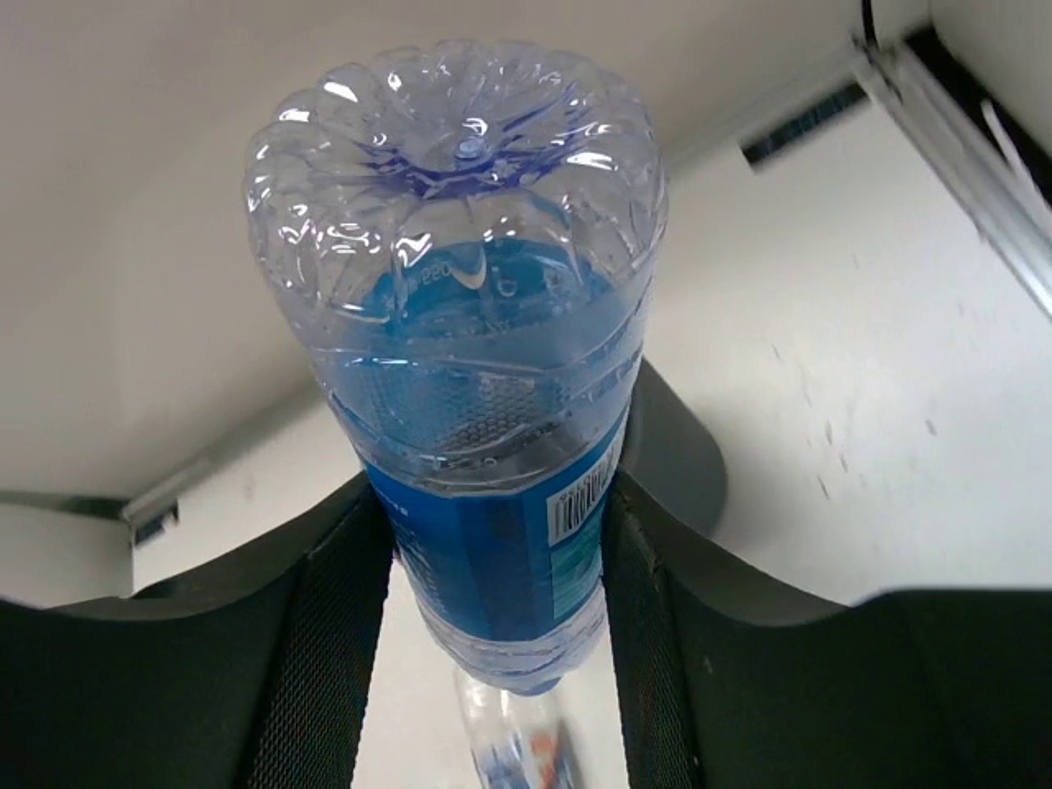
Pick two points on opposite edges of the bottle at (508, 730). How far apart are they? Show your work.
Physical size ≈ 8.1 cm
Endpoints: (469, 740), (561, 718)
Size in pixels = √((561 - 469)² + (740 - 718)²) = 95 px
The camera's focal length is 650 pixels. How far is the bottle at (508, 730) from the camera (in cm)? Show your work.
Depth = focal length · physical size / size in pixels = 650 · 8.1 / 95 = 55.4 cm
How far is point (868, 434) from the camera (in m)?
0.489
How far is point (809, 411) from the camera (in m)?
0.516
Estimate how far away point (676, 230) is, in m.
0.620
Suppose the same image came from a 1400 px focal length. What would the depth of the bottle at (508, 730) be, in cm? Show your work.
Depth = focal length · physical size / size in pixels = 1400 · 8.1 / 95 = 119.4 cm
